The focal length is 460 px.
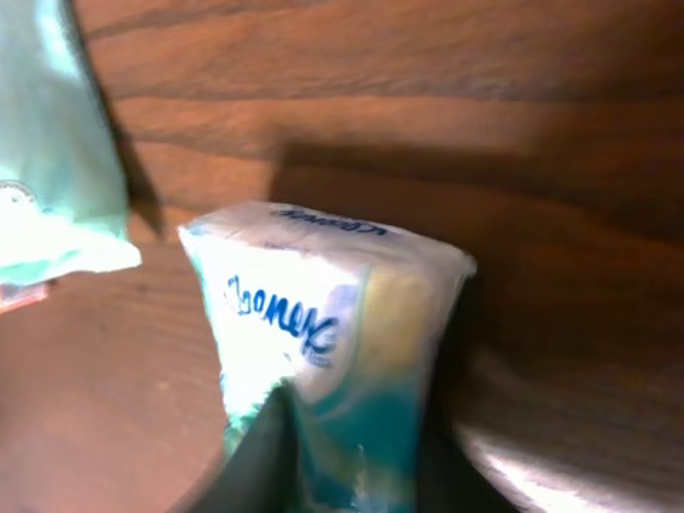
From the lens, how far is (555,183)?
0.07 m

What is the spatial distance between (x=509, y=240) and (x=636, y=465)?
43mm

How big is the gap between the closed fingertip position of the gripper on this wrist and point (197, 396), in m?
0.07

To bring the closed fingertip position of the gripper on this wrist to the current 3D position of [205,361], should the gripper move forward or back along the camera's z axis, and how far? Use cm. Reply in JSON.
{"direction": "forward", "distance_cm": 4.7}

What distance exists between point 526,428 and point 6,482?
38.5cm

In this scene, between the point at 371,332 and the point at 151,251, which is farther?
the point at 151,251

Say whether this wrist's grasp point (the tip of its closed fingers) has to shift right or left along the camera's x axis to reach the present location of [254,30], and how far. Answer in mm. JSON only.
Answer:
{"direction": "left", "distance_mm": 17}

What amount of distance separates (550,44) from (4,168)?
0.13 meters

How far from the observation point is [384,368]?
0.240 ft

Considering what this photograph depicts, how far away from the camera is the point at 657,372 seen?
72 mm

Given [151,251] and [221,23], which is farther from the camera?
[151,251]

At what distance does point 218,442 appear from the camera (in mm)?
149

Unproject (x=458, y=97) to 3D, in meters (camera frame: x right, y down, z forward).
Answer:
(0.020, -0.027, 0.079)

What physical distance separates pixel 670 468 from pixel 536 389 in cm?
2.2

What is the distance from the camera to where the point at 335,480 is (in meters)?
0.08

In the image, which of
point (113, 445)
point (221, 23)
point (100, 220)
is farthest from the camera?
point (113, 445)

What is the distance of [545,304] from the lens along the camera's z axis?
0.260 feet

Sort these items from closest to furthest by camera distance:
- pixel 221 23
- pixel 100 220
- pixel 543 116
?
pixel 543 116
pixel 221 23
pixel 100 220

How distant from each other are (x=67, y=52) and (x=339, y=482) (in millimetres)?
139

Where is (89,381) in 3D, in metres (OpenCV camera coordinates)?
(-0.109, 0.054, 0.196)

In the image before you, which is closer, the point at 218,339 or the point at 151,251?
the point at 218,339

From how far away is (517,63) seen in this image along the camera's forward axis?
2.85 inches

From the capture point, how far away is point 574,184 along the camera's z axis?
0.07 meters

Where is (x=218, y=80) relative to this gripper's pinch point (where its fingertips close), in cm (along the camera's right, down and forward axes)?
(-2.8, -7.6, 1.4)

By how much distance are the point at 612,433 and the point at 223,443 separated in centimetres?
11.4

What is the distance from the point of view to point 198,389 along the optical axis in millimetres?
148

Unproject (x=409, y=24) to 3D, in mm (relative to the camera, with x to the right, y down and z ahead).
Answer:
(12, -40, 80)
